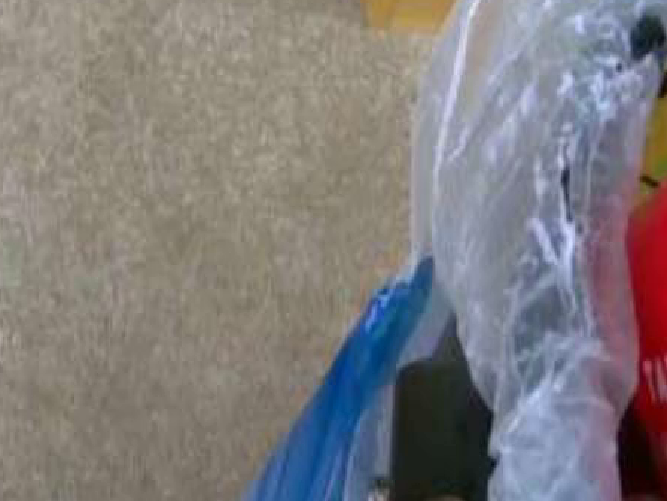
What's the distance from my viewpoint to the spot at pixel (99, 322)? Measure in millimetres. 472
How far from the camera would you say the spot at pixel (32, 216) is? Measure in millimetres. 489
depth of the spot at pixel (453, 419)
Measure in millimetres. 113
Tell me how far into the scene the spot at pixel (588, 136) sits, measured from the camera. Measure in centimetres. 10
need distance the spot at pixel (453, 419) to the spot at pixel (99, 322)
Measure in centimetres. 39
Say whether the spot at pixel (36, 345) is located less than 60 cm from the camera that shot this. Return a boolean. true
